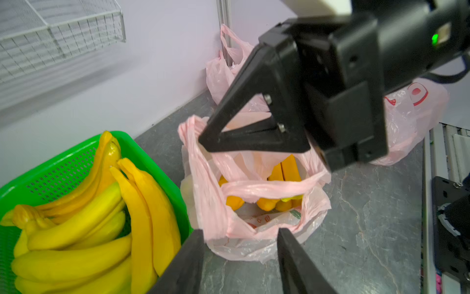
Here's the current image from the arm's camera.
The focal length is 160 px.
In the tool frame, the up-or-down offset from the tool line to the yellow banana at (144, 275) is twelve centimetres down.
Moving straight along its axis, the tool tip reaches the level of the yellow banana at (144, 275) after four centimetres.
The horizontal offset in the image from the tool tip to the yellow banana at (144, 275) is eleven centimetres left.
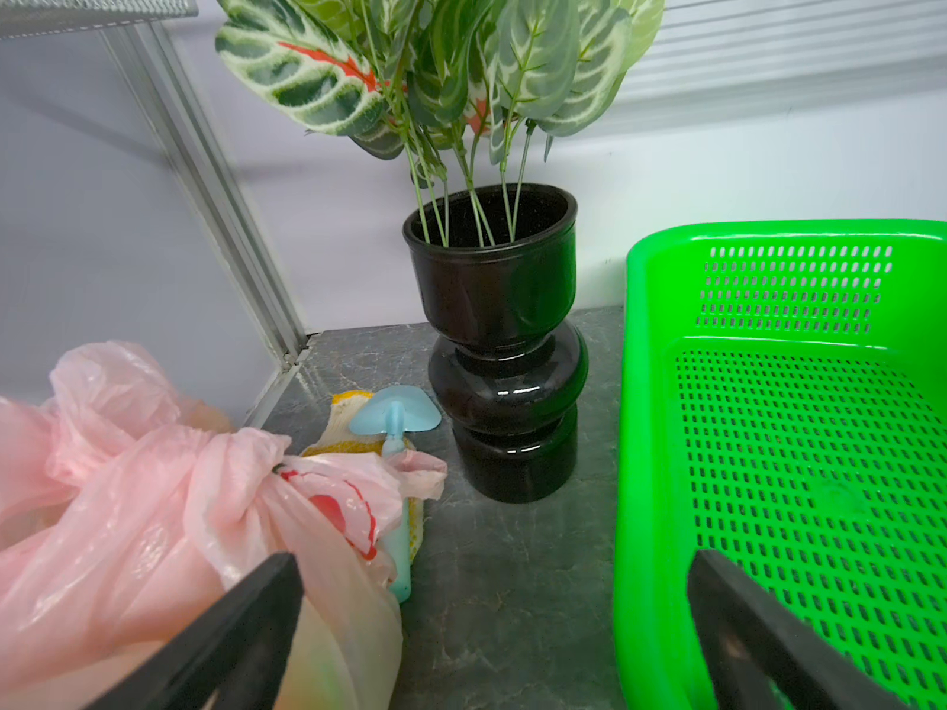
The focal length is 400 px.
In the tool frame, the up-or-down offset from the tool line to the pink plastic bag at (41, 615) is three centimetres down.
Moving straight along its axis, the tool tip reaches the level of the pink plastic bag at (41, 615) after one centimetre.
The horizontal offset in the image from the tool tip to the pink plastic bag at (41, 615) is thirteen centimetres left.
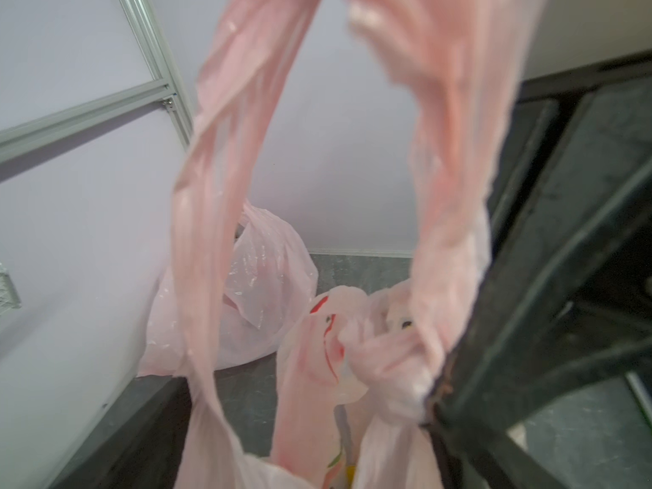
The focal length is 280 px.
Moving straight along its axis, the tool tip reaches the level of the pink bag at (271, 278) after thirty-eight centimetres.
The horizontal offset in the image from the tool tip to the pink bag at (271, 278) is six centimetres left.
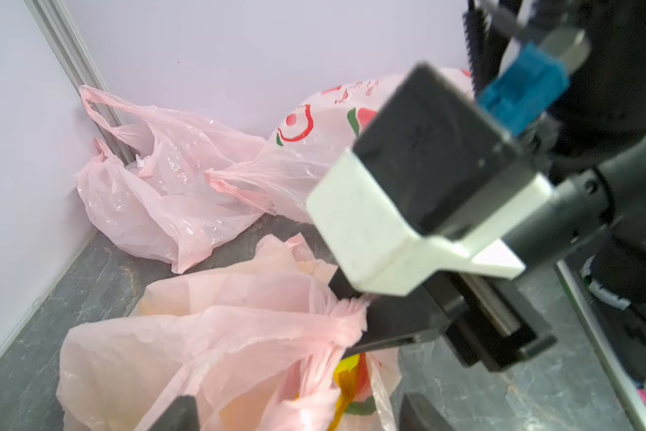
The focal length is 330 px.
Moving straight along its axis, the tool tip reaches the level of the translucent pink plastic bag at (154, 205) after thirty-four centimetres.
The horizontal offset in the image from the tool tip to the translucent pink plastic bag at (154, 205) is eighteen centimetres left.
